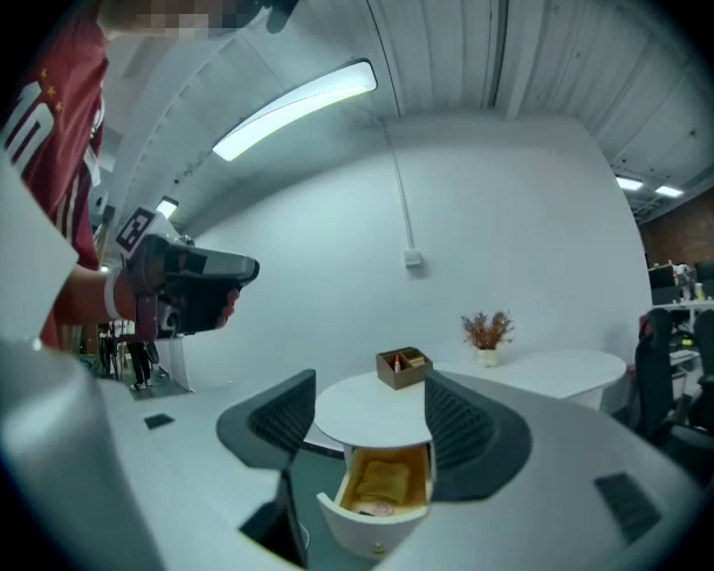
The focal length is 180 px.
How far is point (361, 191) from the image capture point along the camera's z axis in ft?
3.758

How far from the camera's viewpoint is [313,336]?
1.130 m

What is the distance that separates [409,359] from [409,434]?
0.435 metres

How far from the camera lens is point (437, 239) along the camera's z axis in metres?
0.938

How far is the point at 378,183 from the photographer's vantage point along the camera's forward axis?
1109 mm

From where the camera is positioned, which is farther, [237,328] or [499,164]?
[237,328]

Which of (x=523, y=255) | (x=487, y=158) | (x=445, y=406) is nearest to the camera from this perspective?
(x=445, y=406)

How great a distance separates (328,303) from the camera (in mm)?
1122

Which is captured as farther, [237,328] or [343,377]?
[237,328]

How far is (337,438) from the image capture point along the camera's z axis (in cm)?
36.7

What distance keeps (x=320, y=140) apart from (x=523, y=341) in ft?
7.129

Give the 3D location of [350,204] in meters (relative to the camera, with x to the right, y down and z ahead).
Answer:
(-0.048, -0.565, 1.161)

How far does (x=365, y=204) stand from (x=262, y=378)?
1539 mm

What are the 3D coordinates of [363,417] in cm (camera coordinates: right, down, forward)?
(1.6, 39.9, 46.3)

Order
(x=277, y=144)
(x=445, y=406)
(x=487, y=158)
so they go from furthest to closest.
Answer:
1. (x=277, y=144)
2. (x=487, y=158)
3. (x=445, y=406)

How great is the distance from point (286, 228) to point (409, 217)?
94.6 centimetres

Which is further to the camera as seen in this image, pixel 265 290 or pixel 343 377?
pixel 265 290

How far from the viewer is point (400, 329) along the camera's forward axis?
95.1 cm

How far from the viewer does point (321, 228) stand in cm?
121.5

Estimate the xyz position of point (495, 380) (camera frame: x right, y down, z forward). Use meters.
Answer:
(0.519, 0.364, 0.510)

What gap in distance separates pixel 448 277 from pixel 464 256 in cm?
14.9

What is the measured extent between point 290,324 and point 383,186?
3.778 feet

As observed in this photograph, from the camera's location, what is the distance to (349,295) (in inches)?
42.48
